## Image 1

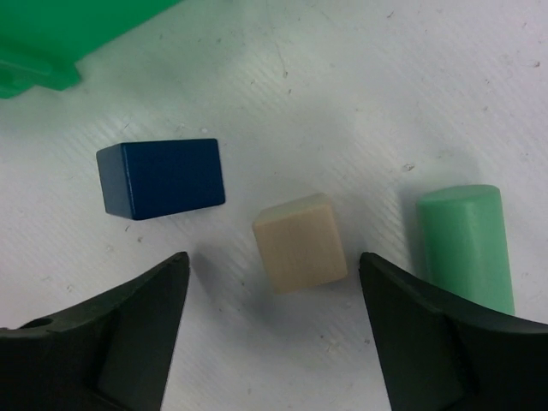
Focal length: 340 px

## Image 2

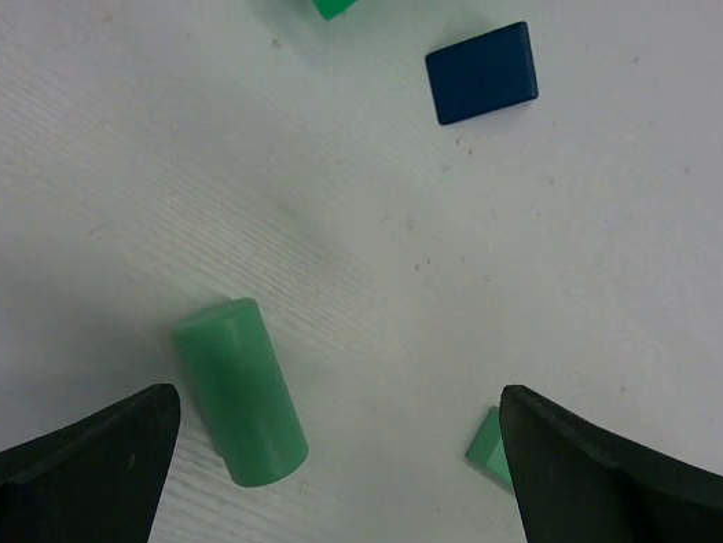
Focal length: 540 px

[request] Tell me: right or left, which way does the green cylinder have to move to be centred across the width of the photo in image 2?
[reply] Right.
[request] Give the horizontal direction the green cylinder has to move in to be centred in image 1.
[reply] Left.
